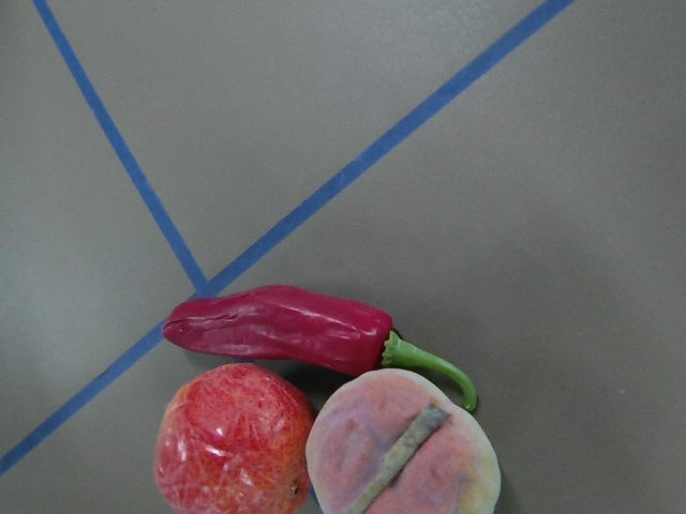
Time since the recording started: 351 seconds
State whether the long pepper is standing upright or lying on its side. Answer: Lying on its side
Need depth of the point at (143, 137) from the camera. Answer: It's 0.33 meters away.
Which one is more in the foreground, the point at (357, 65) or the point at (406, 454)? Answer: That's the point at (406, 454).
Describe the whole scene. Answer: A red pepper with a curved green stem lies on a plain grey surface marked with blue lines. Below it are a shiny red and orange round object that looks like a fruit and a pale pinkish rounded object with a greenish-brown strip across it. The lower two objects are partly cut off by the bottom edge of the photo.
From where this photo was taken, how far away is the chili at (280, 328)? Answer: Close to 0.24 meters.
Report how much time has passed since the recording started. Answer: 351 seconds
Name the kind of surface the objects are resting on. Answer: A plain grey surface with blue lines
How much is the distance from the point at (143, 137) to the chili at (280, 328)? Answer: Looks like 0.18 meters.
